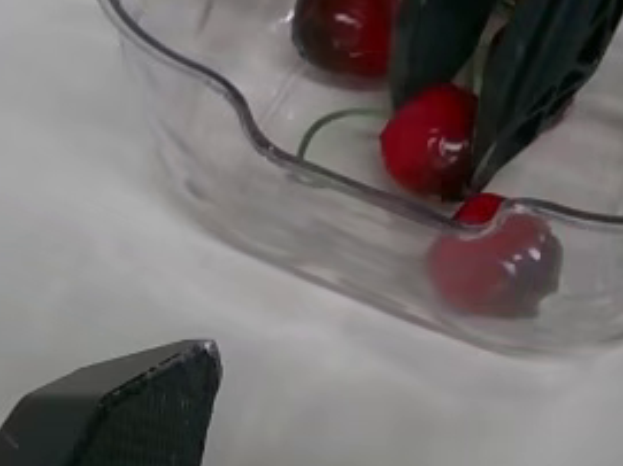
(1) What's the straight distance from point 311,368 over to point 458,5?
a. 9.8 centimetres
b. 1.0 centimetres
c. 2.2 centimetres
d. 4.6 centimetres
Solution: a. 9.8 centimetres
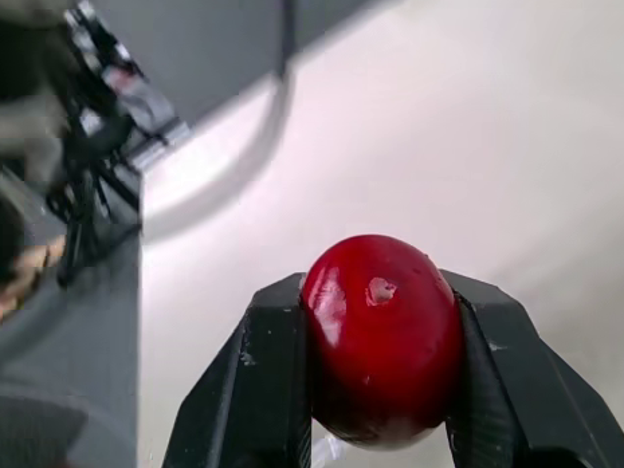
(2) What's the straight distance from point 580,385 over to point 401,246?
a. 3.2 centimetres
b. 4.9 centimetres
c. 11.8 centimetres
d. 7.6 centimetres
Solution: a. 3.2 centimetres
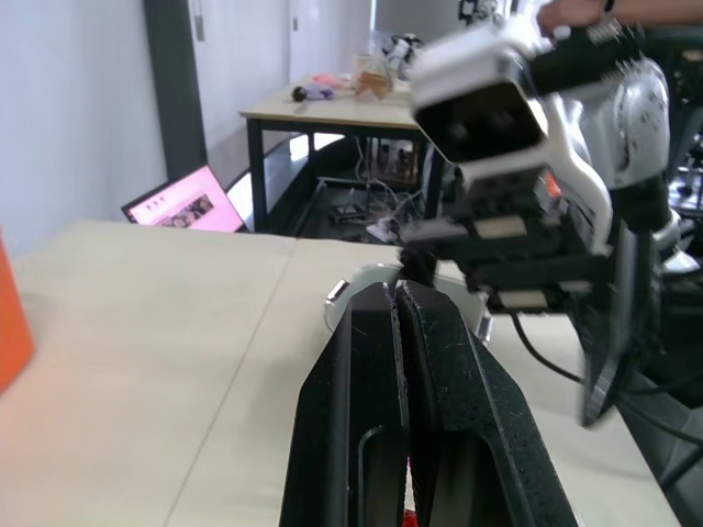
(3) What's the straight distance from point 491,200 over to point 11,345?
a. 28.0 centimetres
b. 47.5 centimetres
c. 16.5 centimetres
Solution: b. 47.5 centimetres
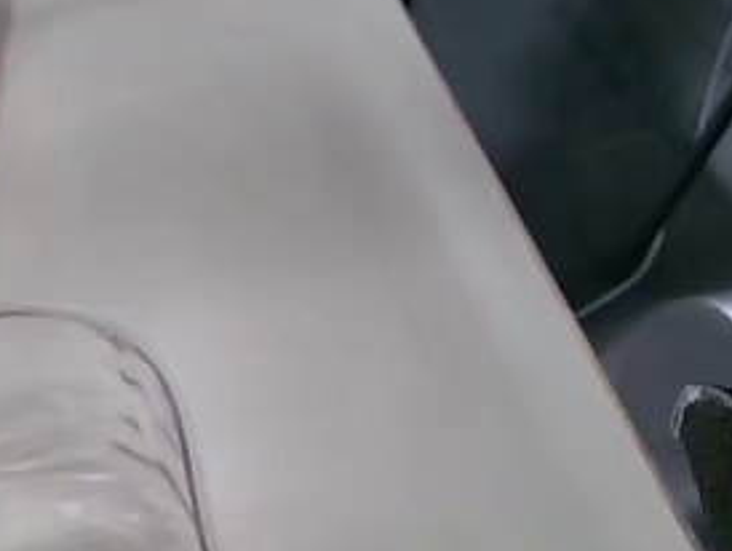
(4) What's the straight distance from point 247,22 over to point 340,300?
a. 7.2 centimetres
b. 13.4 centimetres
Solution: b. 13.4 centimetres
